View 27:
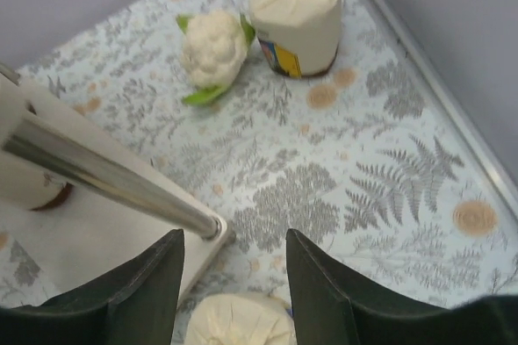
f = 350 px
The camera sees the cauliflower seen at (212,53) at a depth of 46.0 cm.
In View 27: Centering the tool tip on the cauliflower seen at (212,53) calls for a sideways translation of 3.3 cm left.
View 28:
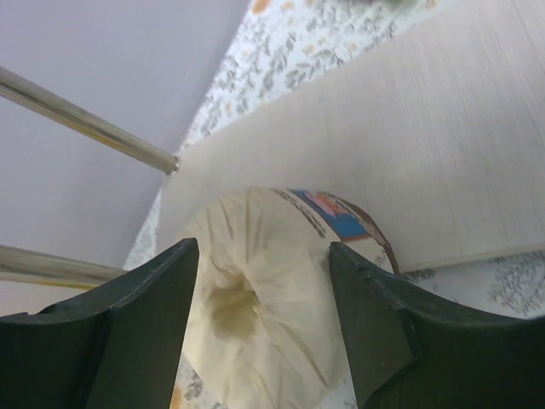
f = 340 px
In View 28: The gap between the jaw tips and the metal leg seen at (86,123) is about 28.2 cm.
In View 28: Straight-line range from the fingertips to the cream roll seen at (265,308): 2.6 cm.
